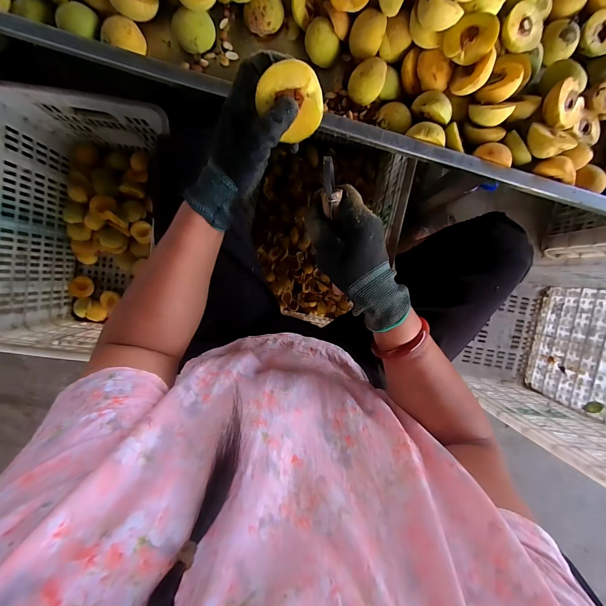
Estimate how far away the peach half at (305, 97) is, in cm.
27.7
